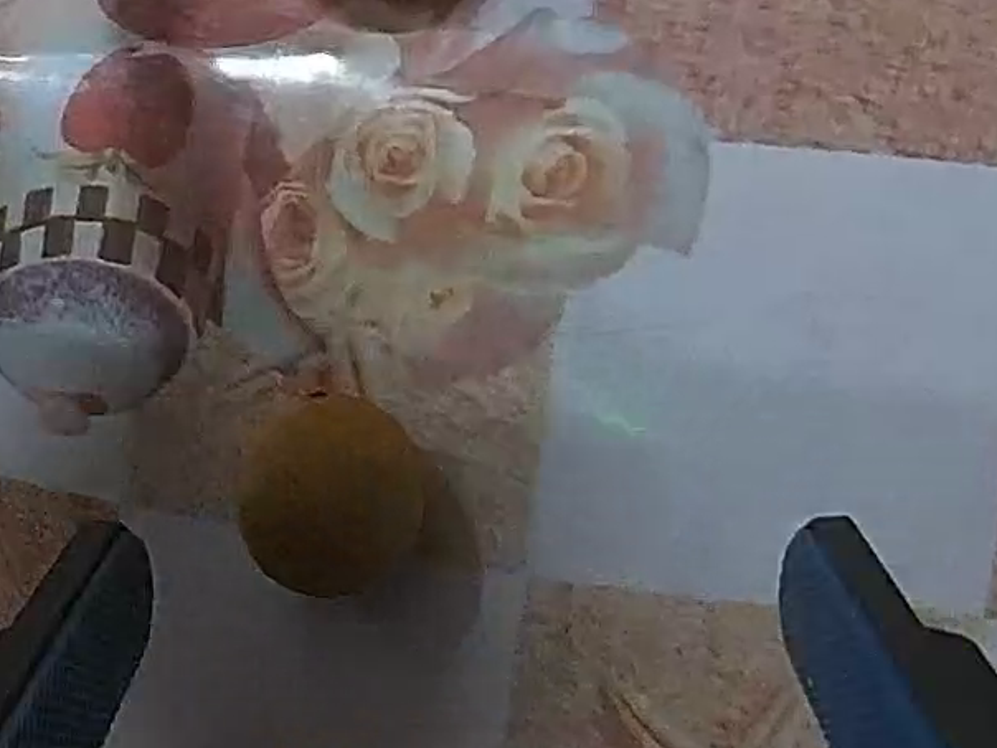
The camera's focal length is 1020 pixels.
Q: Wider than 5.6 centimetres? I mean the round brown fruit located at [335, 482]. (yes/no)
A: No
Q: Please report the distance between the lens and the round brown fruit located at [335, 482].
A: Approximately 12.9 centimetres
